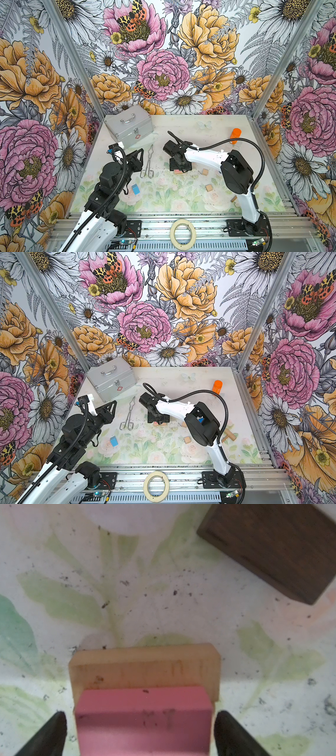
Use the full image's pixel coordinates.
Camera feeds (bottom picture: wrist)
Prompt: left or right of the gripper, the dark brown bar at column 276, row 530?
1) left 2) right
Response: 2

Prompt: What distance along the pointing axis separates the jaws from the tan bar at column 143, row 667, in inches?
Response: 0.5in

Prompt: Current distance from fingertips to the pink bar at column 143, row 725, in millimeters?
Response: 8mm

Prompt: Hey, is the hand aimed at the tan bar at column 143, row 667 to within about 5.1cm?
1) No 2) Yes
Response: 2

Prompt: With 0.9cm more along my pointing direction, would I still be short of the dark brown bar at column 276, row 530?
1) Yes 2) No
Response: 1

